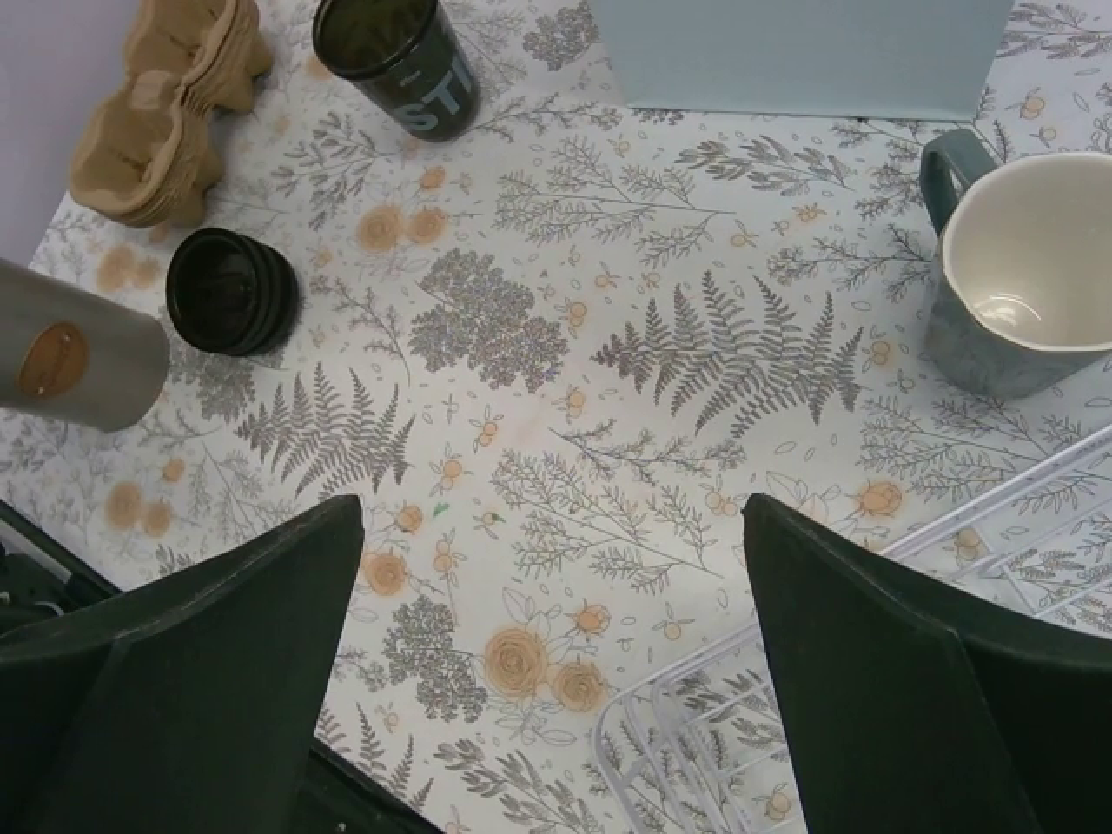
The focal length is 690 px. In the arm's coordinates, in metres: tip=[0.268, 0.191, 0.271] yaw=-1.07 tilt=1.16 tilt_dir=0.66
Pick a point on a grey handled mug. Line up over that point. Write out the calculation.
Grey handled mug: at (1020, 313)
Spot straight below the gripper: (712, 568)
Error right in the image ≈ 0.157 m
Error up in the image ≈ 0.112 m
Image right, in the arm's axes = (cos(yaw), sin(yaw)) = (cos(-1.07), sin(-1.07)) = (0.480, -0.877)
Image up, in the arm's axes = (-sin(yaw), cos(yaw)) = (0.877, 0.480)
Move = error right × image right + error up × image up = 0.157 × (0.480, -0.877) + 0.112 × (0.877, 0.480) = (0.174, -0.084) m
Goal = tip + move = (0.268, 0.191) + (0.174, -0.084) = (0.442, 0.107) m
Distance to move = √(0.174² + (-0.084)²) = 0.193 m
Lined up to begin with (within 0.02 m)? 0.193 ≥ 0.02, so no
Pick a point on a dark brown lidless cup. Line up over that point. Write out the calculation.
Dark brown lidless cup: at (395, 47)
Spot straight below the gripper: (712, 568)
Error right in the image ≈ -0.177 m
Error up in the image ≈ 0.340 m
Image right, in the arm's axes = (cos(yaw), sin(yaw)) = (cos(-1.07), sin(-1.07)) = (0.480, -0.877)
Image up, in the arm's axes = (-sin(yaw), cos(yaw)) = (0.877, 0.480)
Move = error right × image right + error up × image up = -0.177 × (0.480, -0.877) + 0.340 × (0.877, 0.480) = (0.213, 0.318) m
Goal = tip + move = (0.268, 0.191) + (0.213, 0.318) = (0.481, 0.509) m
Distance to move = √(0.213² + 0.318²) = 0.383 m
Lined up to begin with (within 0.02 m)? 0.383 ≥ 0.02, so no
